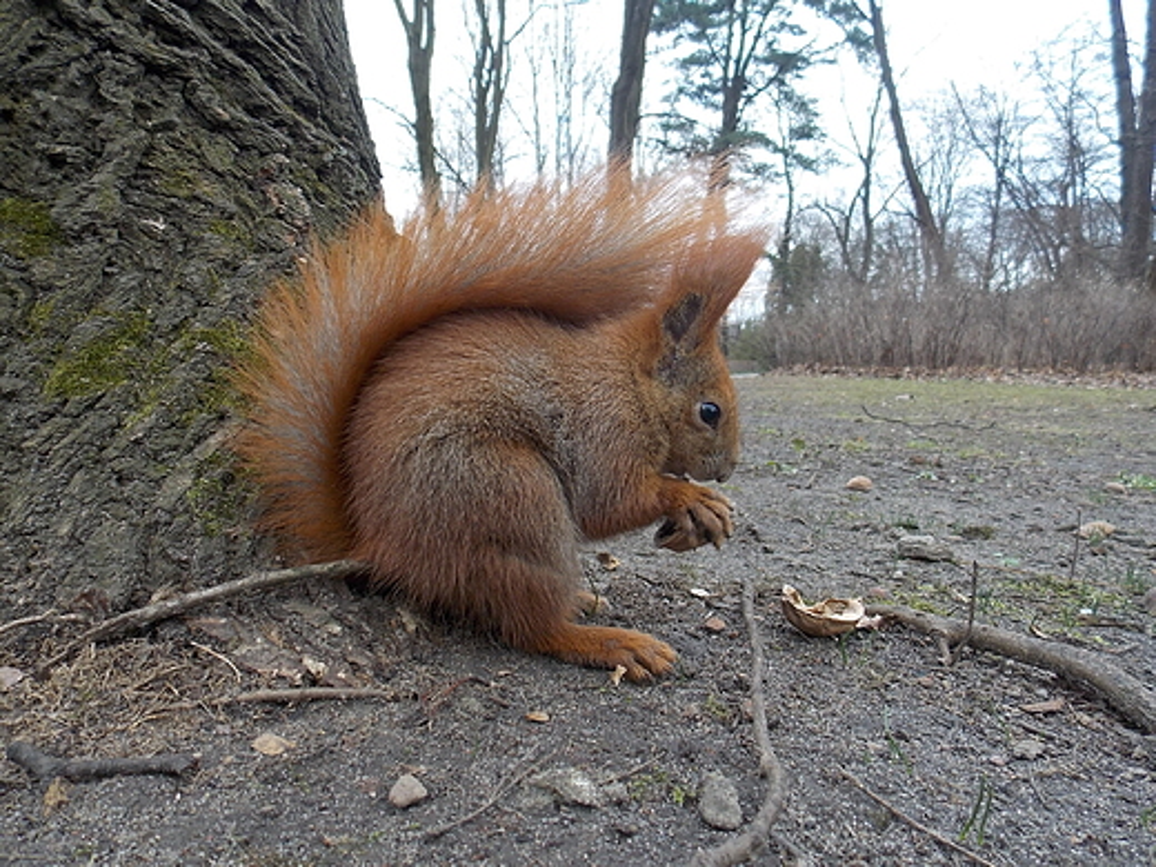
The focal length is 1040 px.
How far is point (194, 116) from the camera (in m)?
0.399
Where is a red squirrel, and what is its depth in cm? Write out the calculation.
Pixel: (505, 401)
Endpoints: (261, 490), (759, 254)
Apparent size = √((759 - 261)² + (490 - 254)²) = 551 px
Real size ≈ 21.3 cm
Distance = focal length × real size / apparent size = 1040 × 21.3 / 551 = 40.2 cm
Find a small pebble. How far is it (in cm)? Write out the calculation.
Pixel: (570, 788)
Endpoints: (534, 776), (603, 799)
Apparent size = √((603 - 534)² + (799 - 776)²) = 73 px
Real size ≈ 2.1 cm
Distance = focal length × real size / apparent size = 1040 × 2.1 / 73 = 29.9 cm
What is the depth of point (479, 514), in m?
0.378
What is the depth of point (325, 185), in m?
0.452
